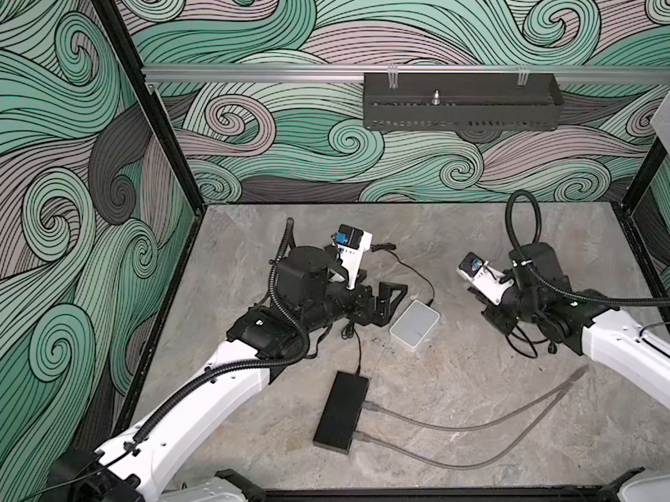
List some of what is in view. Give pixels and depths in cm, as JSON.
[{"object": "black power adapter with cable", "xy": [348, 332], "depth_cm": 98.5}]
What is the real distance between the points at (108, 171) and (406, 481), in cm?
82.2
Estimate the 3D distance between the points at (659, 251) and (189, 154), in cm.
123.6
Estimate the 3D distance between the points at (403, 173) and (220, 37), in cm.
53.5
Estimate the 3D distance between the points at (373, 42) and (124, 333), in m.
0.804
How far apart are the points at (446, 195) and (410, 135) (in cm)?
24.6
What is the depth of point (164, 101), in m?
1.049
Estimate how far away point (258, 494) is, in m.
0.662
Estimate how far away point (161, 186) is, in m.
1.104
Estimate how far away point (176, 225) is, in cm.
118.2
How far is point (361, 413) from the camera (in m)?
0.873
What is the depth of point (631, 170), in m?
1.206
